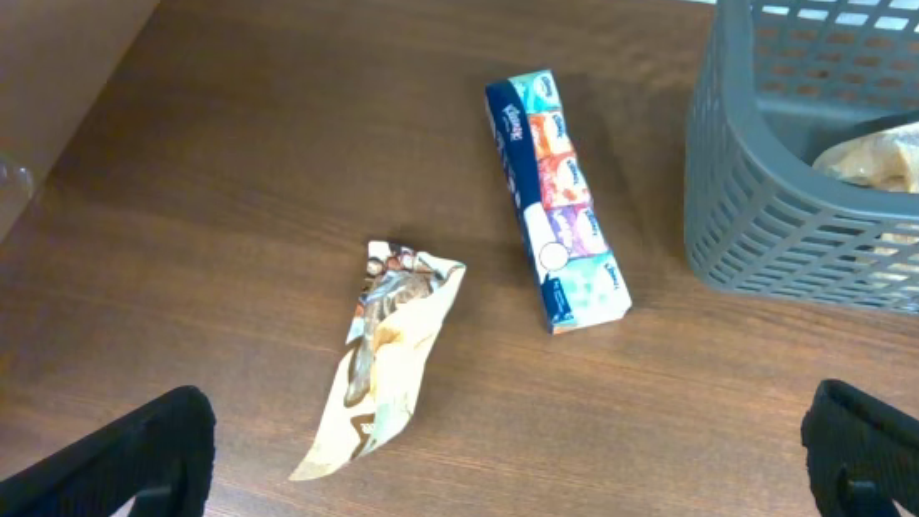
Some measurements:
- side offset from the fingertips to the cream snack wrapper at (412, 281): 10.9cm left
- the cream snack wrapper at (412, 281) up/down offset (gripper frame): 18.3cm down
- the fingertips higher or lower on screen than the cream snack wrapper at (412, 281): lower
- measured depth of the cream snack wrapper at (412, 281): 47.9cm
